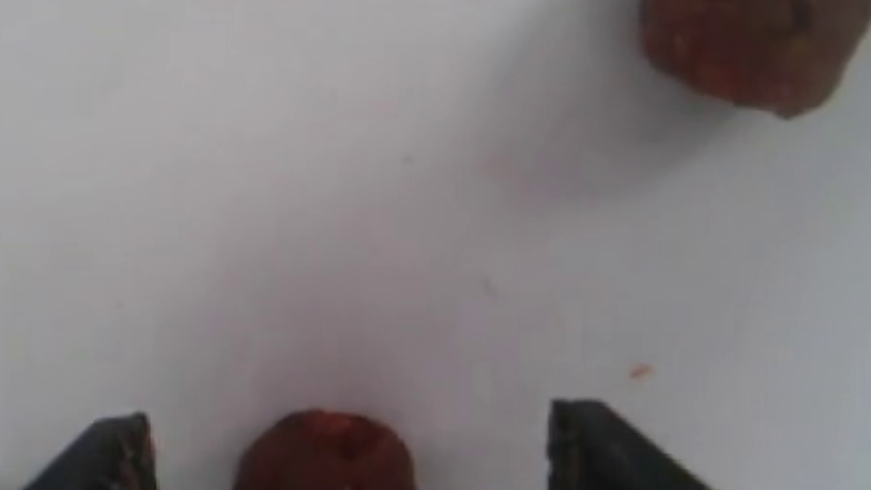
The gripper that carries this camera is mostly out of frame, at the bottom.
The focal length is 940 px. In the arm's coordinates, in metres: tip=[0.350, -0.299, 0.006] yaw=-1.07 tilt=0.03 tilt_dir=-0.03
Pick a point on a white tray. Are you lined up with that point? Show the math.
White tray: pixel (220, 122)
Spot straight below the gripper: (346, 455)
Offset right in the picture ≈ -0.017 m
Offset up in the picture ≈ 0.041 m
Picture right, in the arm's axes = (cos(yaw), sin(yaw)) = (cos(-1.07), sin(-1.07)) = (0.480, -0.877)
Picture up, in the arm's axes = (-sin(yaw), cos(yaw)) = (0.877, 0.480)
Move = offset right × picture right + offset up × picture up = -0.017 × (0.480, -0.877) + 0.041 × (0.877, 0.480) = (0.028, 0.035) m
Goal = tip + move = (0.350, -0.299) + (0.028, 0.035) = (0.378, -0.264) m
Length of the move = √(0.028² + 0.035²) = 0.045 m
Lined up (within 0.02 m)? 0.045 ≥ 0.02, so no
